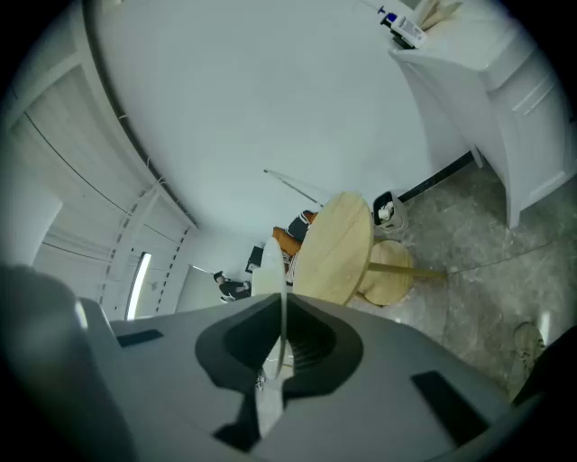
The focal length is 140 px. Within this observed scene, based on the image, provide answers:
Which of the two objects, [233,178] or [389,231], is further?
[233,178]

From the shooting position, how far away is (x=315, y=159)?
86.1cm

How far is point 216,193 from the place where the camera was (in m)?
1.62

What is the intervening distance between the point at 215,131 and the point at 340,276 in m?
1.16

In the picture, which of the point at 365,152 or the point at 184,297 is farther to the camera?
the point at 184,297

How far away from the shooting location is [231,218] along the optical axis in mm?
2318

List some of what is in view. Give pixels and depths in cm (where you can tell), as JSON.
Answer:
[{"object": "table", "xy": [338, 248], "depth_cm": 46.8}, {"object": "plate", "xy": [274, 271]}]

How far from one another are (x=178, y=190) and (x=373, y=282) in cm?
270.1

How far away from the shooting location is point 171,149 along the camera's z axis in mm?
1006

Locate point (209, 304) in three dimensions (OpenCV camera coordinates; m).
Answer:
(-2.014, 2.015, 3.010)

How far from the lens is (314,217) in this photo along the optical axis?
143.3 cm

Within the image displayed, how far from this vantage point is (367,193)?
995mm

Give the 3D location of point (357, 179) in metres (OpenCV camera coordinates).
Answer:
(0.518, -0.355, 0.902)

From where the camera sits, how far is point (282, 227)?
82.30 inches

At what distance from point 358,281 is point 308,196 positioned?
90.8 centimetres

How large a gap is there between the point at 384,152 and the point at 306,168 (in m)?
0.54

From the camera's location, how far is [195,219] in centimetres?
303.3

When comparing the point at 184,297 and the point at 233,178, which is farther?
the point at 184,297
